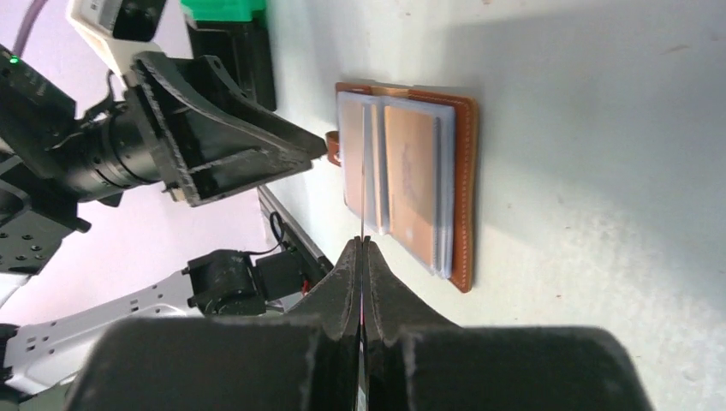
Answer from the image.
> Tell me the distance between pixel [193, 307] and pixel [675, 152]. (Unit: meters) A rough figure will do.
Around 0.47 meters, point to point.
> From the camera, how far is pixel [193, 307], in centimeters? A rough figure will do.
Somewhere near 44 centimeters.
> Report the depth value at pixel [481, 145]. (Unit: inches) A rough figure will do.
7 inches or so.
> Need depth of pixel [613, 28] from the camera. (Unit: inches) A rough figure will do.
Looks like 4 inches.
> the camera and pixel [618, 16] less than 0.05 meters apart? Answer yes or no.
no
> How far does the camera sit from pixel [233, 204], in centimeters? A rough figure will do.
Roughly 78 centimeters from the viewpoint.
